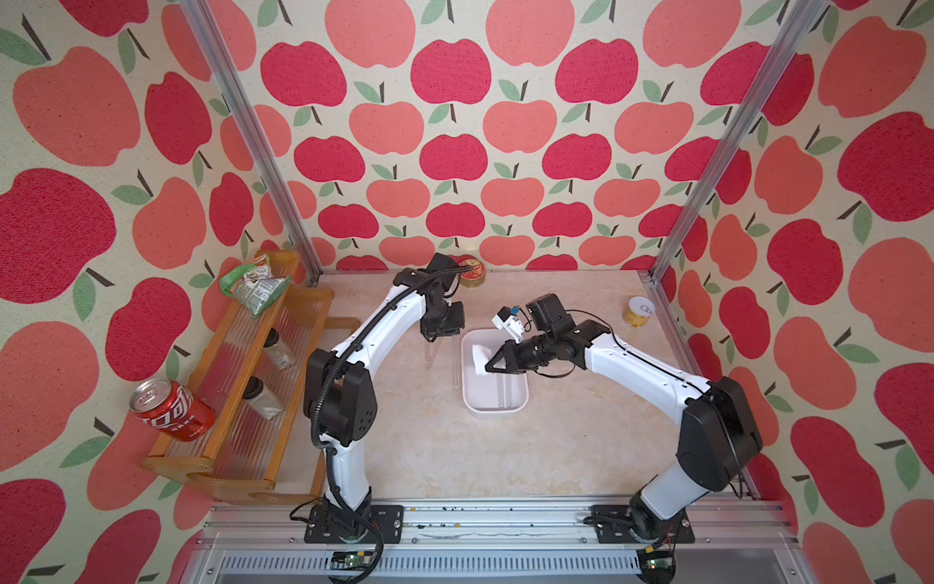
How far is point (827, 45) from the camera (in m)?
0.678
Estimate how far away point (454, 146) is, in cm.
94.6
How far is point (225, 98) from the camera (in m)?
0.806
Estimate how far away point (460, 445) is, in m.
0.865
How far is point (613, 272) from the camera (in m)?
1.230
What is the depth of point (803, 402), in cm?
71.8
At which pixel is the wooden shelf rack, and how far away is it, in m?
(240, 378), 0.656 m
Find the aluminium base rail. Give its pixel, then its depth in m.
(474, 543), 0.743 m
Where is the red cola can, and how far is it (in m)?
(169, 406), 0.516 m
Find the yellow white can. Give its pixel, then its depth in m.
(639, 310), 1.057 m
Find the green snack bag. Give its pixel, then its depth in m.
(253, 284), 0.743 m
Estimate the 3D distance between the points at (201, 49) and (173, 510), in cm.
91.9
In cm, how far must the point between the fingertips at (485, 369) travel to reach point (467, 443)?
20.6
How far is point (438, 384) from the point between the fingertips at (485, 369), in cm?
21.2
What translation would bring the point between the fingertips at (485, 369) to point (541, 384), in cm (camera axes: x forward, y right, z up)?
16.5, 16.0, -7.0
